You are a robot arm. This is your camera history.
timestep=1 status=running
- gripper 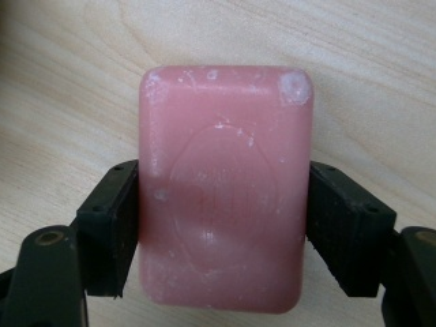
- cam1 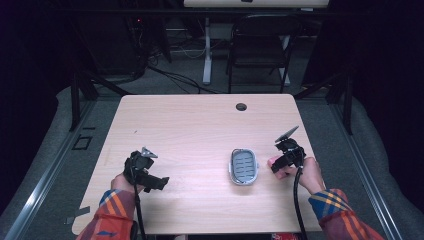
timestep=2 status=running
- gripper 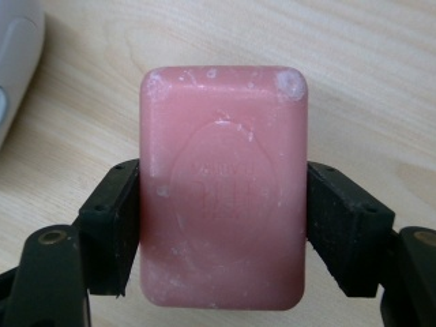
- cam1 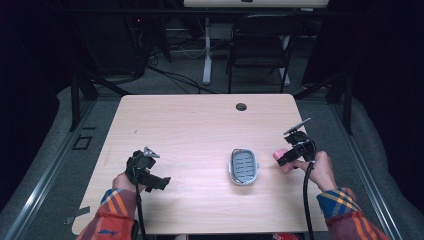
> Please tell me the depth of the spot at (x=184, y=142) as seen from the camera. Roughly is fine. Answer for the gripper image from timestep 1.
Somewhere near 73 mm.
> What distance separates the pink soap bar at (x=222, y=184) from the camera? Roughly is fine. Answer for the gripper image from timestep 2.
About 84 mm from the camera.
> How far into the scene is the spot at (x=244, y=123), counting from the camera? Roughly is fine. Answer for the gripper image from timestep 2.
Roughly 84 mm.
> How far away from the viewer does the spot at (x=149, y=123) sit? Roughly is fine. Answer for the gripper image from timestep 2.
Looks like 83 mm.
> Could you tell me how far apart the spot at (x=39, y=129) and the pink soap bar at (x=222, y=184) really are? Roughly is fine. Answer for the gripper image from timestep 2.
Straight line: 128 mm.
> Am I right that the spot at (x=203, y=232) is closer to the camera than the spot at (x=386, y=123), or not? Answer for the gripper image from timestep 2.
Yes
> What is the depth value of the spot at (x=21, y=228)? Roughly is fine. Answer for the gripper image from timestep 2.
Close to 160 mm.
